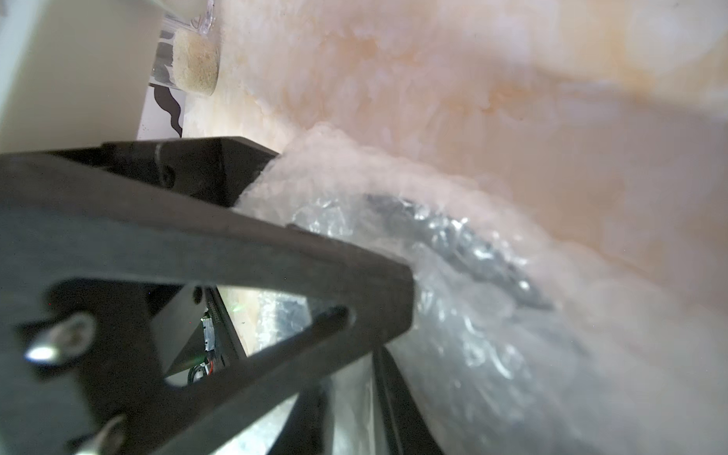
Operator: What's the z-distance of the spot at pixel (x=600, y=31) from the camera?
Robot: Roughly 8.4 cm
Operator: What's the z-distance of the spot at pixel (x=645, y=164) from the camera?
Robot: Roughly 8.0 cm
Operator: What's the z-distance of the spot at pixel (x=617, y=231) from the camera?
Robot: Roughly 8.6 cm
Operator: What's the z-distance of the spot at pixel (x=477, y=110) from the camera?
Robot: Roughly 11.1 cm
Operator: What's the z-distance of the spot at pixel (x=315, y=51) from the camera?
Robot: Roughly 18.1 cm
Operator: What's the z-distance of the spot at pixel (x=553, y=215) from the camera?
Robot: Roughly 9.6 cm
